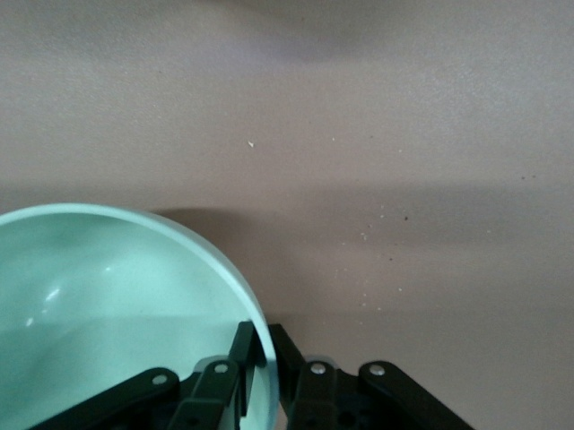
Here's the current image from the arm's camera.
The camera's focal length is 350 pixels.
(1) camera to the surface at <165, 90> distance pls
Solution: Around 0.157 meters
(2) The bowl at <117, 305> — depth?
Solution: Around 0.171 meters
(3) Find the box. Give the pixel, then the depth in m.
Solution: Not in frame
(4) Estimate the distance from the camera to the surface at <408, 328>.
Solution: Around 0.186 meters
